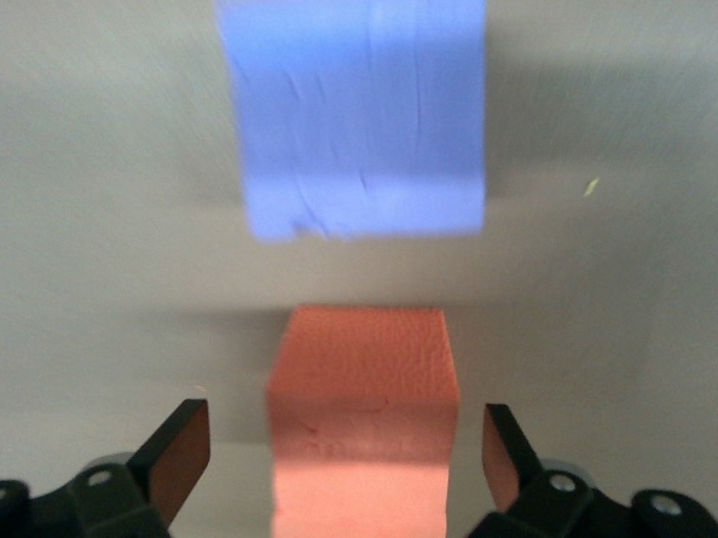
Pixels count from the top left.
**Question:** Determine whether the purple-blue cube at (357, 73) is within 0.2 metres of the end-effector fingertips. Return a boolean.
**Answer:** True

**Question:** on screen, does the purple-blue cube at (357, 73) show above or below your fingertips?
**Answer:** Above

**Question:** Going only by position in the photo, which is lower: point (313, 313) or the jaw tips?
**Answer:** The jaw tips

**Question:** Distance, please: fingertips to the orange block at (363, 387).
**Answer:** 3.2 centimetres

